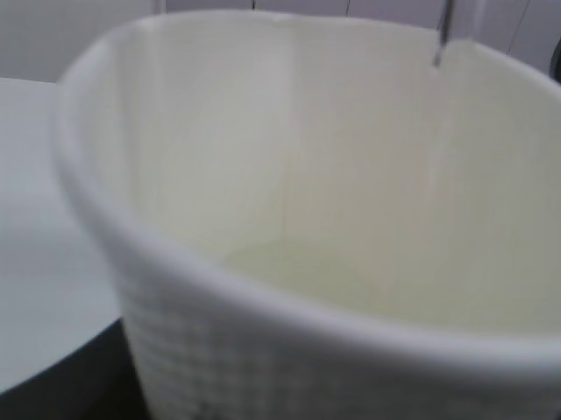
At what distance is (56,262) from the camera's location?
0.28m

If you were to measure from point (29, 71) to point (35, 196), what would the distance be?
0.36 m

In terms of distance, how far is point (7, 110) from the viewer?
0.44 metres

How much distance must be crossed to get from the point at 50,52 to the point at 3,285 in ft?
1.48

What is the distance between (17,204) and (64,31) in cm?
37.5

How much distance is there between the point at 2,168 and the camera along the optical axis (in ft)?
1.17

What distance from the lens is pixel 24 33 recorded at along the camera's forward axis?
0.60 metres

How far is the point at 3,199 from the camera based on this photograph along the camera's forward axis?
0.32 m

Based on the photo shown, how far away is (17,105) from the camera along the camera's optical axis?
1.482 feet

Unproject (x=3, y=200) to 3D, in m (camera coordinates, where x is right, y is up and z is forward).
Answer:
(-0.206, -0.004, 0.324)

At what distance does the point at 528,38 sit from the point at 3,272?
3.664 ft

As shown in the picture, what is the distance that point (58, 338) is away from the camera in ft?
0.78

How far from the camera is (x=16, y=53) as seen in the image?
1.971 feet

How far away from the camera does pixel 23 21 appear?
0.59 m

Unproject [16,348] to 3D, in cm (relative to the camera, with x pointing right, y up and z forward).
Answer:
(-13.8, -8.0, 22.7)

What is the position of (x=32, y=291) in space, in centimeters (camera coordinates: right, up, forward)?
(-14.8, -5.7, 26.0)

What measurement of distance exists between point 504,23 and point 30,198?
40.55 inches

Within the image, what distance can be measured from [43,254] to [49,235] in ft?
0.06
